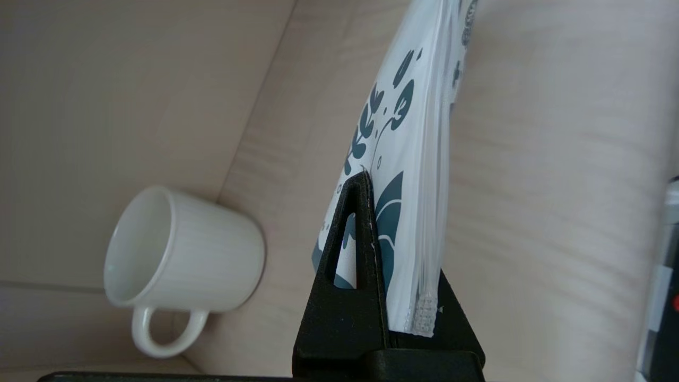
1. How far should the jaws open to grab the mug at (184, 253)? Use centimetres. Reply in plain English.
The physical width of the mug at (184, 253) comes out to 12 centimetres.
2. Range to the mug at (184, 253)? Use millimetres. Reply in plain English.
The mug at (184, 253) is at a depth of 246 millimetres.
